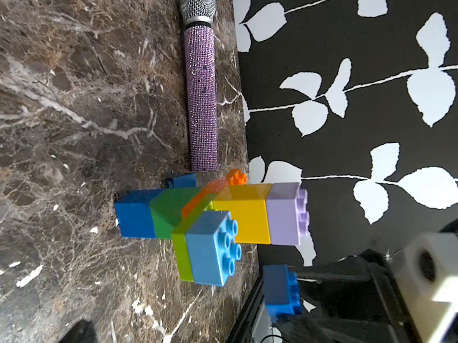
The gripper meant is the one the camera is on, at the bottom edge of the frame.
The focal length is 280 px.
1. What do the fingertips have to move, sideways, up/down and forward/back, to reach the glittery microphone @ 197,2?
A: right by 1 cm, down by 11 cm and forward by 36 cm B: right by 1 cm, up by 11 cm and forward by 36 cm
B
2. If the hand keeps moving straight where it points, how far until the fingertips are level with the yellow block @ 241,199?
A: 31 cm B: 11 cm C: 18 cm D: 6 cm
B
3. For the yellow block @ 241,199, what's the left/right correction for the gripper?
A: right by 4 cm B: left by 4 cm
A
